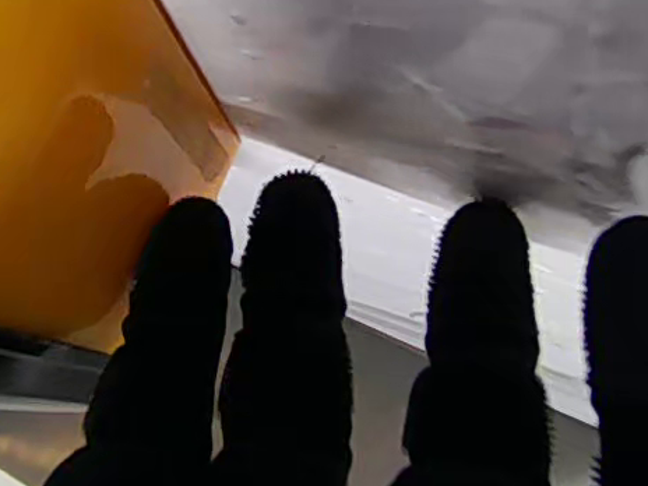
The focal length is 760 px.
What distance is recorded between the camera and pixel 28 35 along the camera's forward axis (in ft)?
0.323

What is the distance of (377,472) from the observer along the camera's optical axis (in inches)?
18.03

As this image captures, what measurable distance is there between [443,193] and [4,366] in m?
0.092

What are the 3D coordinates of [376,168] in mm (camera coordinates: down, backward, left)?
(-16, -165, -11)

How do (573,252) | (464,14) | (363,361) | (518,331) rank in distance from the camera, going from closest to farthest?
1. (464,14)
2. (518,331)
3. (573,252)
4. (363,361)

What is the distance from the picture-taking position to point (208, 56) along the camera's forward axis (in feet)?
0.461

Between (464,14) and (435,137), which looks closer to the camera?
(464,14)

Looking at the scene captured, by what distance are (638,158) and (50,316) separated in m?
0.089

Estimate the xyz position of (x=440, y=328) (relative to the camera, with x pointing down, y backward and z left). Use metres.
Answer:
(0.013, -0.122, -0.018)

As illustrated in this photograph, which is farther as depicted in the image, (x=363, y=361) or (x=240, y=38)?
(x=363, y=361)

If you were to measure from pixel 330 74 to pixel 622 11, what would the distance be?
0.185ft

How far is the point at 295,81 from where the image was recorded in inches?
5.40

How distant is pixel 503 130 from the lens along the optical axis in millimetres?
120

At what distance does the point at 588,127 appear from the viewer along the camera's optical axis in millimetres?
107

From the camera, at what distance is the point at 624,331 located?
0.103 metres

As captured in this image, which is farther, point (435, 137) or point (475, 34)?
point (435, 137)

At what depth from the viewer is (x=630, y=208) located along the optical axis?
12.8 centimetres

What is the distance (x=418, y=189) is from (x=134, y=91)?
7.1cm

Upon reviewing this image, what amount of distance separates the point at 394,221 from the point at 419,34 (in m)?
0.104

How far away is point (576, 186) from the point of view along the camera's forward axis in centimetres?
12.7

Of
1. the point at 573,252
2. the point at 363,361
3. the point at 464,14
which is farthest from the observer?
the point at 363,361

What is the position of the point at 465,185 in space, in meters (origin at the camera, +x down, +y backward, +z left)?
(-0.012, -0.152, -0.027)

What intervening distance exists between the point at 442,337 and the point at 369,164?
5.4 cm
